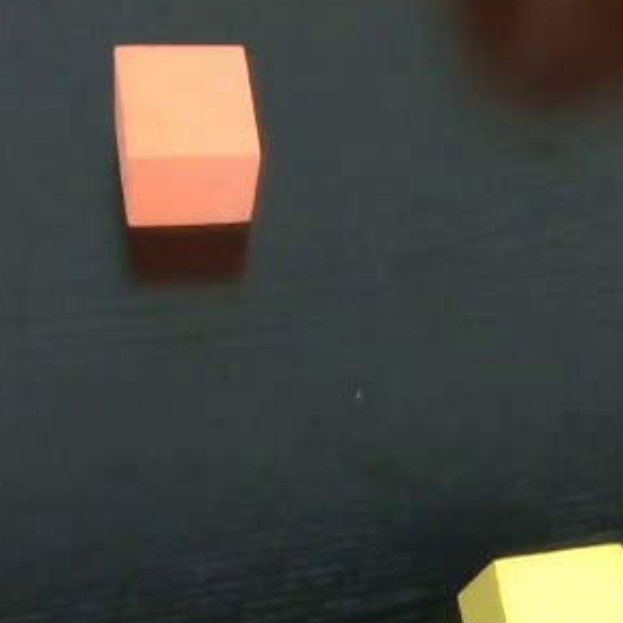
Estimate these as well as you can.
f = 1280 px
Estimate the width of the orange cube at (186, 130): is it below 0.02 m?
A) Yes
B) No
B
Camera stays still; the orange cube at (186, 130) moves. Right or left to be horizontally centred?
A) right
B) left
A
